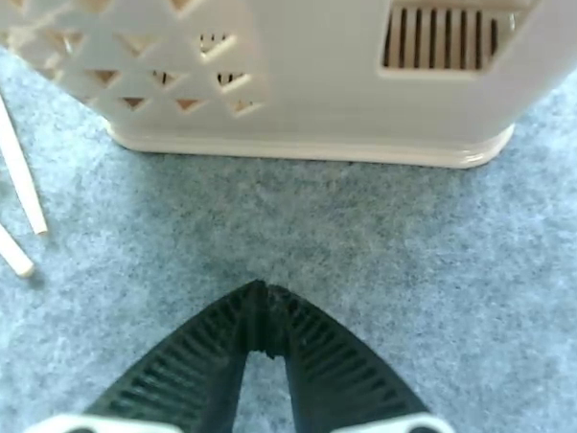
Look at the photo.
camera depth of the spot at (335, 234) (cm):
14
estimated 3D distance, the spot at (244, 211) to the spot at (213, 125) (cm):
3
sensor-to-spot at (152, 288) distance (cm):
15
